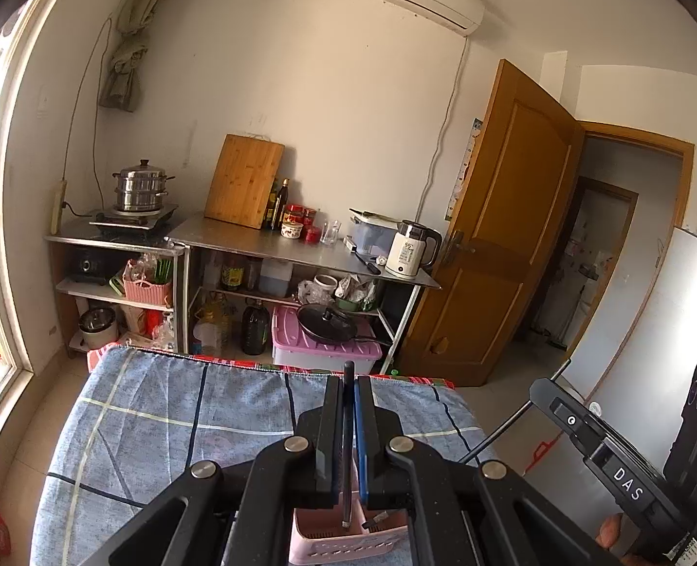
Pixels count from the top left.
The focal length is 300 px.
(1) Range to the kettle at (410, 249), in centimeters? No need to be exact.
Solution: Approx. 126 centimeters
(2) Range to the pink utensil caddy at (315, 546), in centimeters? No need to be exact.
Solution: Approx. 21 centimeters
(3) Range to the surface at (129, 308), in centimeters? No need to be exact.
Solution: Approx. 125 centimeters
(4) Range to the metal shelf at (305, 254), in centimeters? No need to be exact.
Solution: Approx. 127 centimeters
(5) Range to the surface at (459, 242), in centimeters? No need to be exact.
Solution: Approx. 140 centimeters
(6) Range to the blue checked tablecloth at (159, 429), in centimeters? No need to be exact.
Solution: Approx. 35 centimeters
